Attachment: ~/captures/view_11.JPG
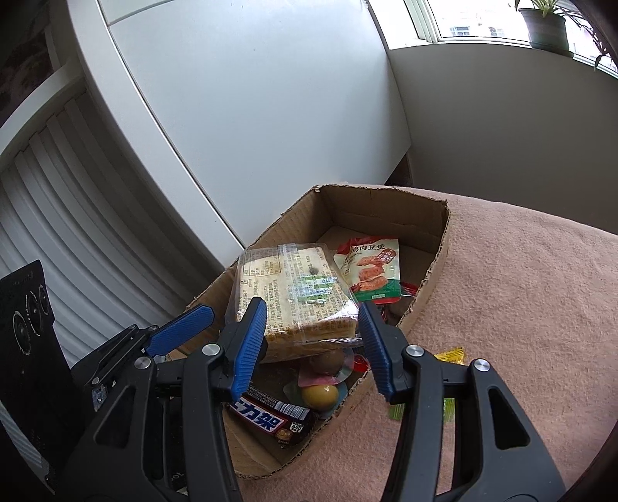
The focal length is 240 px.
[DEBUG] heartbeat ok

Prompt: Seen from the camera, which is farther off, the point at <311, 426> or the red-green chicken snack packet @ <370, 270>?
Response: The red-green chicken snack packet @ <370, 270>.

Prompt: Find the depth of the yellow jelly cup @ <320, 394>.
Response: 0.143 metres.

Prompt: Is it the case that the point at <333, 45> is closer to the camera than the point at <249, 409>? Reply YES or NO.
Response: NO.

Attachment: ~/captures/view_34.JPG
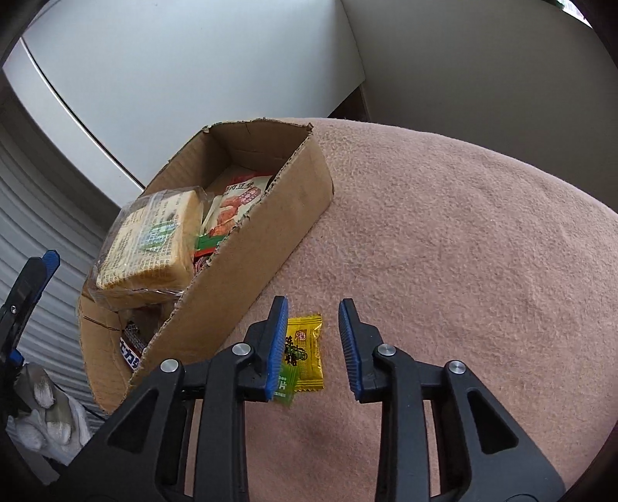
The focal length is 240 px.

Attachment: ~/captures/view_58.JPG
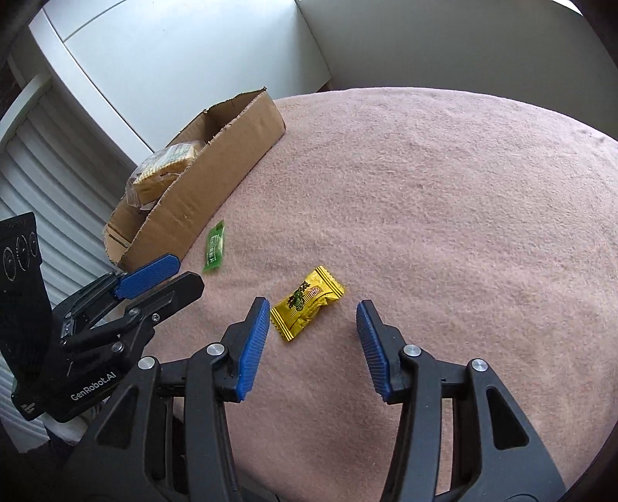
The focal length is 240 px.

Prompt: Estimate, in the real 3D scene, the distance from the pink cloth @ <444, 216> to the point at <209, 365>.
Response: 0.154 metres.

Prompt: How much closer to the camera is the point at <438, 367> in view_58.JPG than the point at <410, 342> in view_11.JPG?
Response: 0.106 metres.

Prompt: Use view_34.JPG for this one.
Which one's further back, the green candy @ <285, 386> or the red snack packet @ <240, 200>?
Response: The red snack packet.

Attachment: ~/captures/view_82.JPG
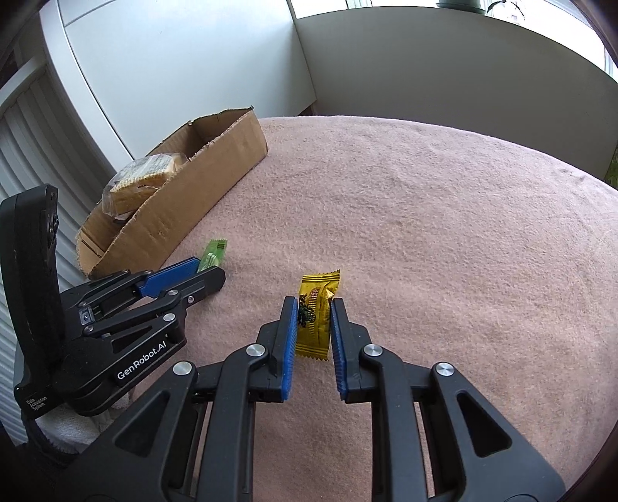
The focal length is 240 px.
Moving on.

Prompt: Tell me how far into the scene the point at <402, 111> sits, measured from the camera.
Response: 0.615 metres.

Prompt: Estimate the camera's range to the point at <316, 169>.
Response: 0.235 metres.

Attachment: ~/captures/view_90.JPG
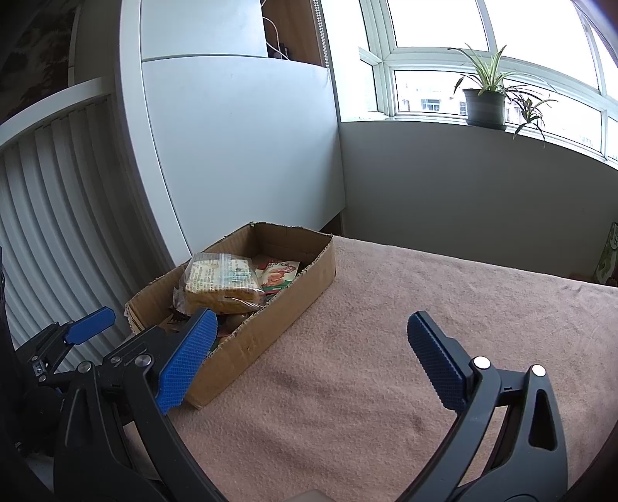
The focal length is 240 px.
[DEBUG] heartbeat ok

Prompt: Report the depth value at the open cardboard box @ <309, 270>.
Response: 0.261 metres.

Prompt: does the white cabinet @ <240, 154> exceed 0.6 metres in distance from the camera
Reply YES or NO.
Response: NO.

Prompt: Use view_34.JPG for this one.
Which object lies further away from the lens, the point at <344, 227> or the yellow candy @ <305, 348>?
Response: The point at <344, 227>.

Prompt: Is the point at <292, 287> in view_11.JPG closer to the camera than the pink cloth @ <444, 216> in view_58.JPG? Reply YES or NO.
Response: NO.

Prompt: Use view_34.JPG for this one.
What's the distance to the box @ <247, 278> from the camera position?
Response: 0.135 metres.

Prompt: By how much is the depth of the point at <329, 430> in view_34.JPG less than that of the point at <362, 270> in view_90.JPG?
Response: 0.235 metres.

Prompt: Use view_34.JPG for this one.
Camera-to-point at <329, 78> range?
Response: 0.442 metres.

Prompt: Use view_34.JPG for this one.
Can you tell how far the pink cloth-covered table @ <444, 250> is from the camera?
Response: 0.136 metres.

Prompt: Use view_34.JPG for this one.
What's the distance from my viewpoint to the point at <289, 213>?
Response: 0.140 metres.

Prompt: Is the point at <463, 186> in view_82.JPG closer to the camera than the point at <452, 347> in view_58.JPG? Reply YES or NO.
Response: NO.

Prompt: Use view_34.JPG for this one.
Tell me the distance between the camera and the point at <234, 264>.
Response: 0.120 metres.

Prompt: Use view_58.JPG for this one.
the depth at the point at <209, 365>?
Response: 0.067 metres.

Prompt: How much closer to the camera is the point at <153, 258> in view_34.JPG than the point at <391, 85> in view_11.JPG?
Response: 0.393 metres.

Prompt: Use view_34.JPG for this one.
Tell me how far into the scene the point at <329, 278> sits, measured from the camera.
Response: 0.154 metres.

